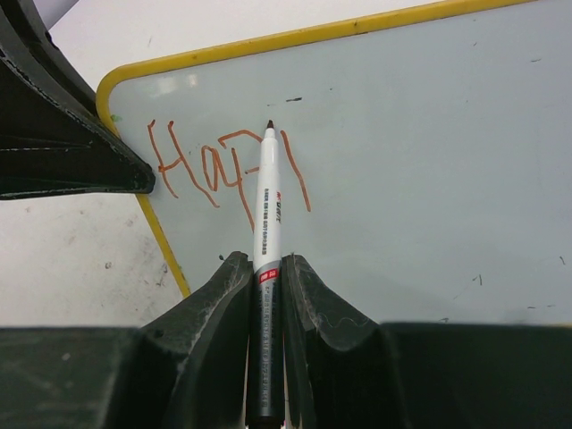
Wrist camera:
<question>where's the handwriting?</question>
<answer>The orange-red handwriting is on the whiteboard, next to the marker's tip.</answer>
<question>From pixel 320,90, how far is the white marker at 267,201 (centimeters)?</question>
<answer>6.1 cm</answer>
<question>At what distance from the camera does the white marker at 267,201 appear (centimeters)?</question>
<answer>14.5 cm</answer>
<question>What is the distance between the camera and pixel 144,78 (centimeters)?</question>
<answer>17.1 cm</answer>
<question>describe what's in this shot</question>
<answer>A black gripper holds a marker pen against a yellow-edged board with some orange-red handwriting, and a black pointed part reaches in from the left over a pale speckled surface.</answer>
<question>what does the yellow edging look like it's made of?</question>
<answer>Plastic, by the look of it</answer>
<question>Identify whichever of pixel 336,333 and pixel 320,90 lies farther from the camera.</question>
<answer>Pixel 320,90</answer>
